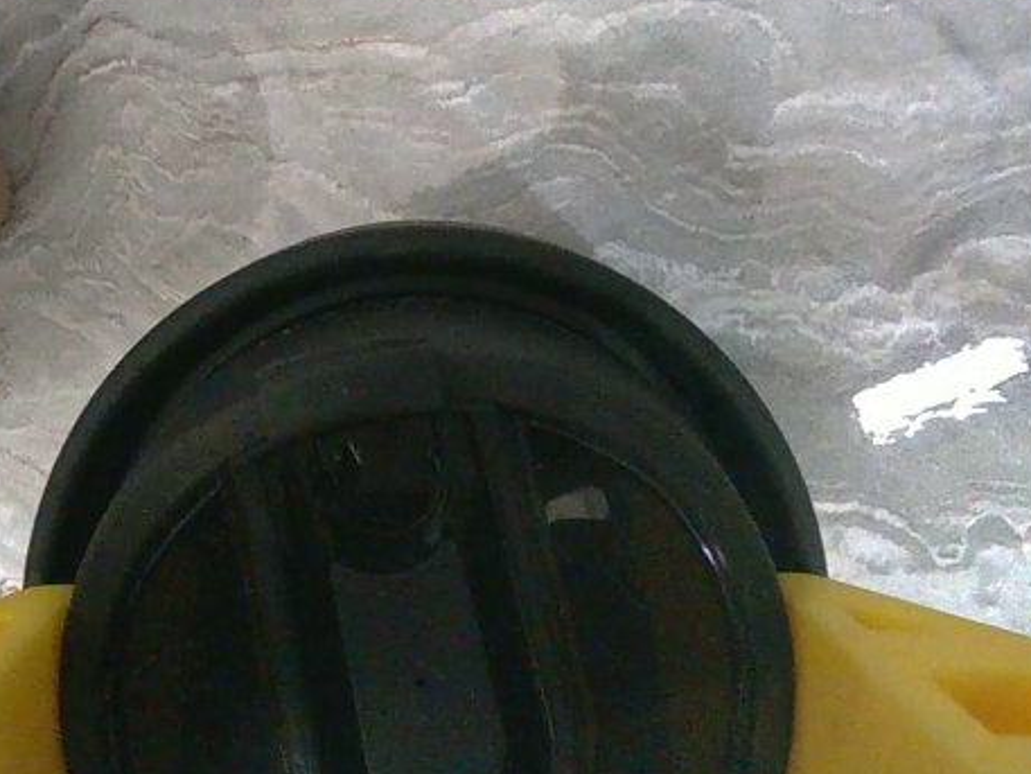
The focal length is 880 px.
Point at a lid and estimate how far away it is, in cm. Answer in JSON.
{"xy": [425, 567], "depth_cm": 8.0}
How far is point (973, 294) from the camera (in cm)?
12.3
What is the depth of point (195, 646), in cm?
8.1
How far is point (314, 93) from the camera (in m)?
0.141
